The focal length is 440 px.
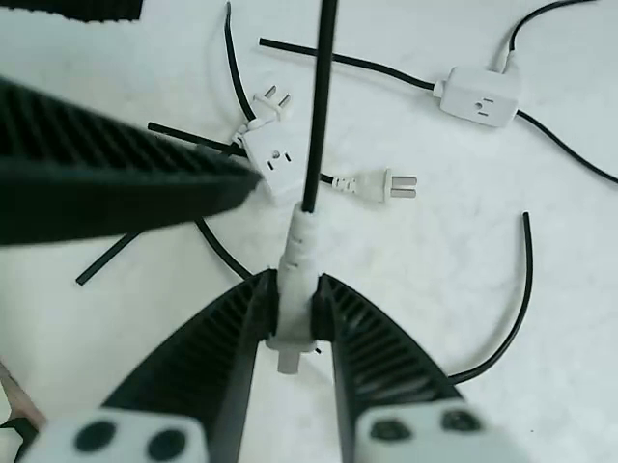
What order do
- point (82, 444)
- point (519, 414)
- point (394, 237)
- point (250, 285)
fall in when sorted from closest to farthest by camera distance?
point (82, 444)
point (250, 285)
point (519, 414)
point (394, 237)

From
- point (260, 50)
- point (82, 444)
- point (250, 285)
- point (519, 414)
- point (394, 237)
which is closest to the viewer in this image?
point (82, 444)

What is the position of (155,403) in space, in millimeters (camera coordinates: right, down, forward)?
(-27, 33, 81)

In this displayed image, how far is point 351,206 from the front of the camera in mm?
285

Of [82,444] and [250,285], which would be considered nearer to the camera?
[82,444]

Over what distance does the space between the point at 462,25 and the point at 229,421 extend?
362 millimetres

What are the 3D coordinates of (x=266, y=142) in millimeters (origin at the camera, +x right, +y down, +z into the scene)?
(-24, -54, 284)

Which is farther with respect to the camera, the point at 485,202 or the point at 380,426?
the point at 485,202

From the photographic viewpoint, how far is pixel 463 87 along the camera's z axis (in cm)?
29.7

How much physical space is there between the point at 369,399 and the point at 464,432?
0.02 metres

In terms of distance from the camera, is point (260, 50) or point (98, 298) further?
point (260, 50)

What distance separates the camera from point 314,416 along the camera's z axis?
23.4cm

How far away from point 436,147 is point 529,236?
8.4 centimetres

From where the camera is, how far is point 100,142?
3.29 inches

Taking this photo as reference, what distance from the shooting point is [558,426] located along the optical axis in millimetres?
231

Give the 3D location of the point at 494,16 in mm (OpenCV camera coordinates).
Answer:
(155, -169, 358)

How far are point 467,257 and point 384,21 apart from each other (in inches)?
8.10

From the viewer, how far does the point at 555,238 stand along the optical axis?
27.6 cm

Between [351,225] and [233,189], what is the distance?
181mm

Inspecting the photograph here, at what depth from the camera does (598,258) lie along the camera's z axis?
0.27m

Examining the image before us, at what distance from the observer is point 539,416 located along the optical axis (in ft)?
0.77

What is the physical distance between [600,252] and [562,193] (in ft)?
0.14

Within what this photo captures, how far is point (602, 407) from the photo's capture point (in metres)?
0.23
